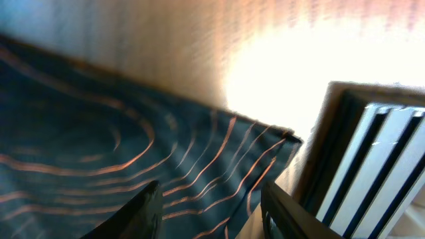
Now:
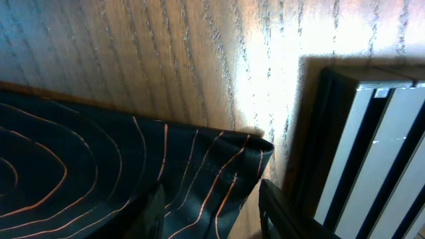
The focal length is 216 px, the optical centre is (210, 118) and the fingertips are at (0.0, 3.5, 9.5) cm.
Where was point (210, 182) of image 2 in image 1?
[252, 163]
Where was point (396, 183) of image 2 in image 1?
[386, 177]
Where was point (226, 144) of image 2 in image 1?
[271, 135]
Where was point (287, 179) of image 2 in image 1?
[306, 169]
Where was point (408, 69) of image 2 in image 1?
[402, 96]
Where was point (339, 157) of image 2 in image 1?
[348, 153]
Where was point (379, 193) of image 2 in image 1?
[372, 185]
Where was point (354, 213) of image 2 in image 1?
[352, 201]
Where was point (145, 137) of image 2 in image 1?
[217, 125]
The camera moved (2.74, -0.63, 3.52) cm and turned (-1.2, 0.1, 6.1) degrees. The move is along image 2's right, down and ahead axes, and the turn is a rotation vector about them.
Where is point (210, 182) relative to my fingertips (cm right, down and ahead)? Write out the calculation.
Same point in image 1: (252, 163)
Lens distortion: small
Corrected for the turn = (252, 163) rotated by (1.2, -0.1, -6.1) degrees = (256, 154)
Disparity in x = 256 − 210 = 46 px
Pixels from centre = 256 − 210 = 46 px
Depth = (focal length × move right − pixels from centre × move ahead) ÷ disparity = (216 × 2.74 − 46 × 3.52) ÷ 46 = (591.84 − 161.92) ÷ 46 = 429.92 ÷ 46 = 9.3 cm
Right of the camera = (x − centre x) × depth ÷ focal length = (210 − 210) × 9.3 ÷ 216 = 0.0 cm
Down from the camera = (y − centre y) × depth ÷ focal length = (182 − 118) × 9.3 ÷ 216 = 2.8 cm
From the fingertips = (right, down, depth) − fingertips = (0.0, 2.8, 9.3) − (0.0, 3.5, 9.5) = (0.0, -0.7, -0.2) cm
Between the fingers? yes
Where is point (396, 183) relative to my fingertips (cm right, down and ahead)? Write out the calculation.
Same point in image 1: (386, 177)
Lens distortion: small
Corrected for the turn = (386, 177) rotated by (1.2, -0.1, -6.1) degrees = (390, 153)
Disparity in y = 153 − 183 = -30 px
Pixels from centre = 153 − 118 = 35 px
Depth = (focal length × move down − pixels from centre × move ahead) ÷ disparity = (216 × (-0.63) − 35 × 3.52) ÷ (-30) = (-136.08 − 123.2) ÷ (-30) = -259.28 ÷ (-30) = 8.6 cm
Right of the camera = (x − centre x) × depth ÷ focal length = (396 − 210) × 8.6 ÷ 216 = 7.4 cm
Down from the camera = (y − centre y) × depth ÷ focal length = (183 − 118) × 8.6 ÷ 216 = 2.6 cm
From the fingertips = (right, down, depth) − fingertips = (7.4, 2.6, 8.6) − (0.0, 3.5, 9.5) = (7.4, -0.9, -0.9) cm
Between the fingers? no
